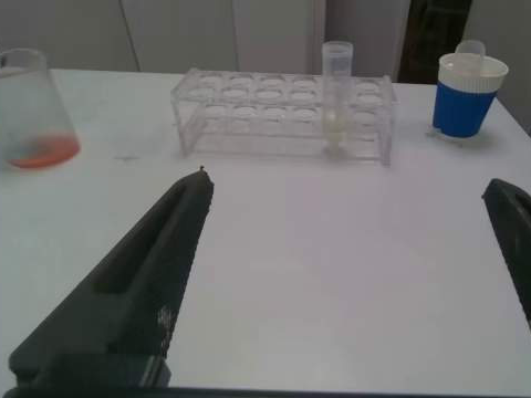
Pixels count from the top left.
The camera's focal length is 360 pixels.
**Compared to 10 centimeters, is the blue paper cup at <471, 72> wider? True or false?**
False

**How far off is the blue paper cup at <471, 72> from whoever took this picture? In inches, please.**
The camera is 15.9 inches from the blue paper cup at <471, 72>.

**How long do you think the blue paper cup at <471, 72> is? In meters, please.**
0.098 meters, roughly.

